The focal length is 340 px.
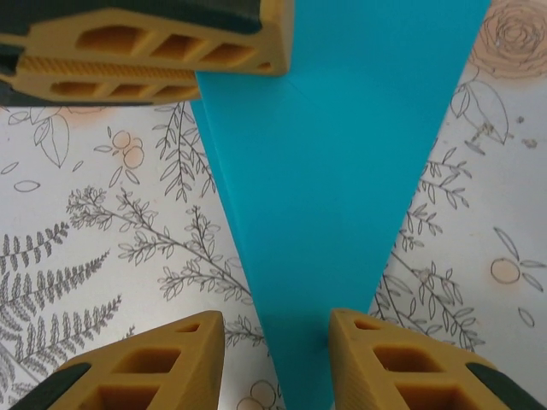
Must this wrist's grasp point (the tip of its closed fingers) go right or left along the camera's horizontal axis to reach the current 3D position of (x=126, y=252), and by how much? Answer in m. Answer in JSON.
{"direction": "left", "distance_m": 0.057}

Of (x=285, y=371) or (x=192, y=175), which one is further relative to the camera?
(x=192, y=175)

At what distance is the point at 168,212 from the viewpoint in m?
0.130

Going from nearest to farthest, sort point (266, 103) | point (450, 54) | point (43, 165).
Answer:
point (266, 103) < point (450, 54) < point (43, 165)

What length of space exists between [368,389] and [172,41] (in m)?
0.074

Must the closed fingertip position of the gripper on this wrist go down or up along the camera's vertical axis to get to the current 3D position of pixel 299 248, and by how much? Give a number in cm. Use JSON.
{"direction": "up", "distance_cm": 2.0}

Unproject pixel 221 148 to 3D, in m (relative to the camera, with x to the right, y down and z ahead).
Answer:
(-0.016, -0.017, 0.103)

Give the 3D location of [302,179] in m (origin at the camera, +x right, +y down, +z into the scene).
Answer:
(0.009, -0.008, 0.108)

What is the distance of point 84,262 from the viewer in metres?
0.131

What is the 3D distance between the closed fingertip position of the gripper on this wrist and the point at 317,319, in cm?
1.9

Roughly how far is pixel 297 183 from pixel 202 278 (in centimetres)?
5.0

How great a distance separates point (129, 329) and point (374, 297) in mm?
88

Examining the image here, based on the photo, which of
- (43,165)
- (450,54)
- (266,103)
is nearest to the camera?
(266,103)

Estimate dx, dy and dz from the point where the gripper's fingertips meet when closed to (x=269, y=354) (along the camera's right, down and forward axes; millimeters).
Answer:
(-2, 17, 20)

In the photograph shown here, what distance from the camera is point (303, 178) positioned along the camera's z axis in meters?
0.108

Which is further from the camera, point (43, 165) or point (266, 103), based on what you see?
point (43, 165)

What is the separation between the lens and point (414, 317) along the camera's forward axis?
0.108m

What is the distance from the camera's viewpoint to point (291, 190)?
0.352 feet

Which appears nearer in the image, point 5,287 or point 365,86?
point 365,86

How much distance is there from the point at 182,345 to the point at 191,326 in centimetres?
1.1

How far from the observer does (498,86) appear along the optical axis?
0.121 m

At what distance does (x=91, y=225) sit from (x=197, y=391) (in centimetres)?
9.3

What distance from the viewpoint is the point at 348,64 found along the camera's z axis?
0.112m

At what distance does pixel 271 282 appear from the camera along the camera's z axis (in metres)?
0.108

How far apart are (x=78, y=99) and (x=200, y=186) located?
0.058m

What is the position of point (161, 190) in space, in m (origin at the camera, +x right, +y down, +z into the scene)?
(-0.044, -0.006, 0.133)

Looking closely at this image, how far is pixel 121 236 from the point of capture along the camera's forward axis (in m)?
0.131
